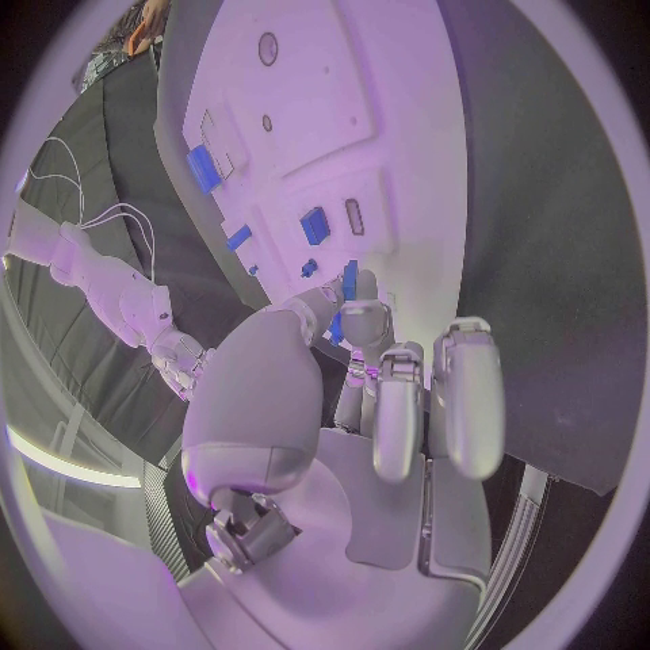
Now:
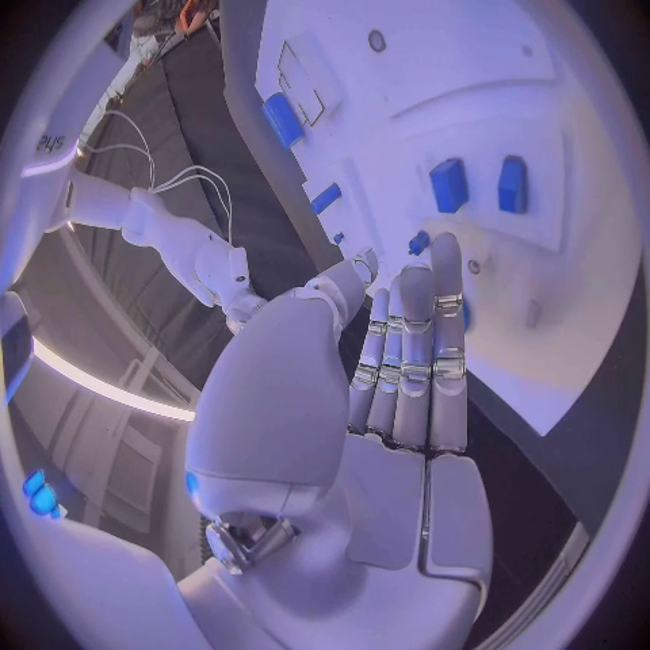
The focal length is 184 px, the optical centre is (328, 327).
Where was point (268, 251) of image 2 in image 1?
[190, 289]
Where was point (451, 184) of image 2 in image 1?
[315, 225]
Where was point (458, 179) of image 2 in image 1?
[320, 220]
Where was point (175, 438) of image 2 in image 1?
[113, 509]
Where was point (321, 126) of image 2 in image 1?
[234, 178]
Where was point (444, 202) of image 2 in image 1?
[312, 238]
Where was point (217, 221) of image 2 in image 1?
[138, 258]
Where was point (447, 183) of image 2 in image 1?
[313, 224]
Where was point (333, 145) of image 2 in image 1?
[244, 195]
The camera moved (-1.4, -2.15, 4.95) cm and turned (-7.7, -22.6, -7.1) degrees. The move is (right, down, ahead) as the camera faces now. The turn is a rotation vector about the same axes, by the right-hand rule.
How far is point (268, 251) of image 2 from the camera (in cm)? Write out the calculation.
Match in image 1: (190, 289)
Lens distortion: too large to triangulate
Estimated depth ~ 108.9 cm
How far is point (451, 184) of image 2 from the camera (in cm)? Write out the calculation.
Match in image 1: (315, 225)
Lens distortion: too large to triangulate
Estimated depth ~ 7.5 cm
